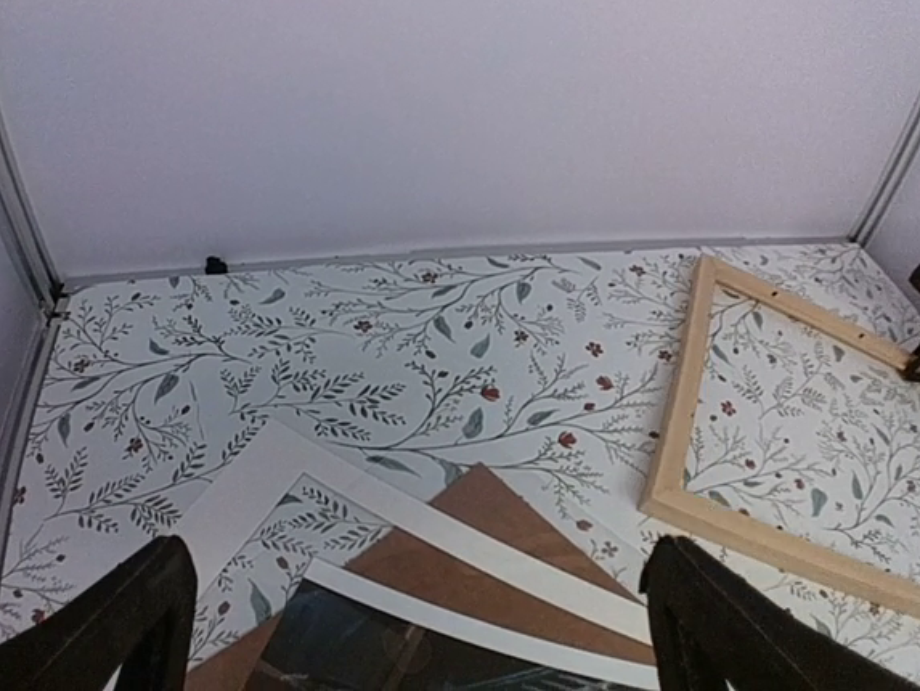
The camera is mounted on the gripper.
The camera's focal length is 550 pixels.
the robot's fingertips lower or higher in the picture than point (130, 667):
Higher.
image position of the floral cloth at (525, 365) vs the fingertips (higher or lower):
Higher.
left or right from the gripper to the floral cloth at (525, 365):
Right.
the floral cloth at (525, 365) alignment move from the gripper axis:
Right 9.1 centimetres, then down 16.7 centimetres.
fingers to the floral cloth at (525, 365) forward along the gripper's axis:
33.5 centimetres.
